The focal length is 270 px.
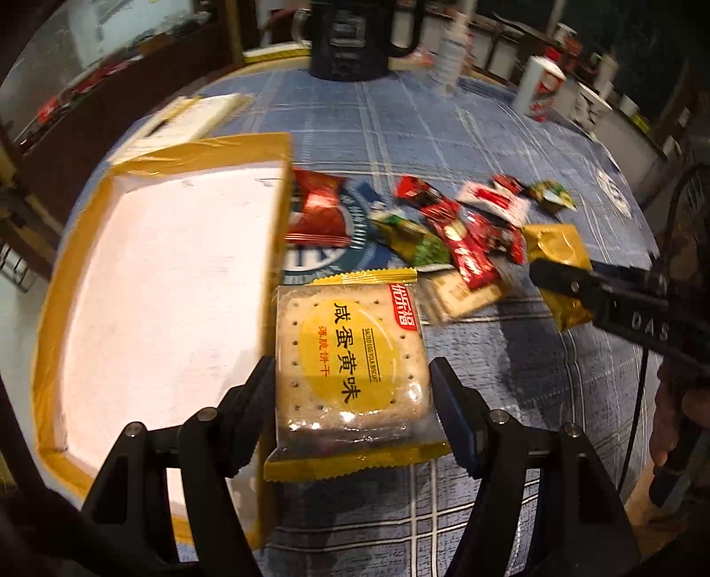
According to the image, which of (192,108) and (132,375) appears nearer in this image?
(132,375)

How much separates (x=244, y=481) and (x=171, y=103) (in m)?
0.560

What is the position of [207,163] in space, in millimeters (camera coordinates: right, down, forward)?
(-153, -136, 235)

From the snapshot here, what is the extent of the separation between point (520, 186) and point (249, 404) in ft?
1.069

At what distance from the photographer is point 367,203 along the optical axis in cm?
23.9

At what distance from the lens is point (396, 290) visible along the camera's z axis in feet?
0.427

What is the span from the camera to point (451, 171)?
0.273 meters

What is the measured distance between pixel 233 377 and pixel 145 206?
8.63 inches

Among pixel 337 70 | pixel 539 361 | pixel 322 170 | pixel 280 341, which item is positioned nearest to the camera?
pixel 280 341

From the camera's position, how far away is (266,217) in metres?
0.221

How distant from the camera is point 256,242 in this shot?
21.0 centimetres

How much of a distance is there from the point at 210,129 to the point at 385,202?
0.255 m

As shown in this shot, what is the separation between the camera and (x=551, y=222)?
25.7 centimetres

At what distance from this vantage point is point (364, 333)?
0.391ft

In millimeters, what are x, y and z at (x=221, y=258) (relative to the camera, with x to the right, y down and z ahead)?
(-107, -28, 202)

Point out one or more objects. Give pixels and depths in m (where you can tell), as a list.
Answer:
- box wall [280,213]
- biscuit pack [351,355]: 0.115 m

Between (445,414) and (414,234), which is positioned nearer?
(445,414)

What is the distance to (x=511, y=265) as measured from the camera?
222 millimetres
